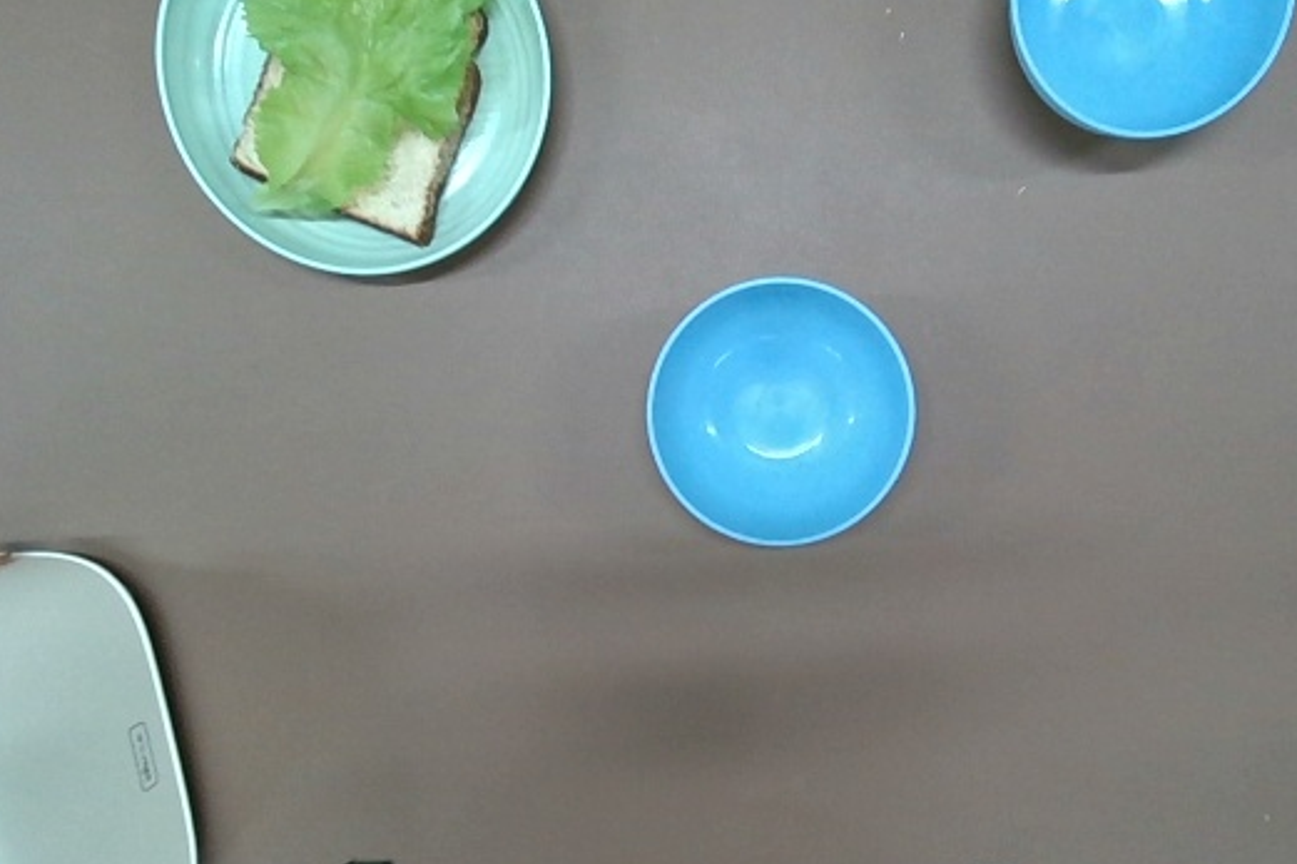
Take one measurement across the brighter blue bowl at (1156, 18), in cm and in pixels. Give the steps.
Actual size ≈ 13.1 cm
Opposite edges: (1011, 27), (1290, 27)
Apparent size = 1290 - 1011 = 279 px
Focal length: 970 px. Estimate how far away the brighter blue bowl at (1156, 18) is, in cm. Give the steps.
Depth = focal length · actual size / apparent size = 970 · 13.1 / 279 = 45.5 cm
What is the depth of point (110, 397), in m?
0.540
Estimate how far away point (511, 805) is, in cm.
57.9
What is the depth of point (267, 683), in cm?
56.8
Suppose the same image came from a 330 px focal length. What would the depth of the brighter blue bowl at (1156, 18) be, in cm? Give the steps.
Depth = focal length · actual size / apparent size = 330 · 13.1 / 279 = 15.5 cm
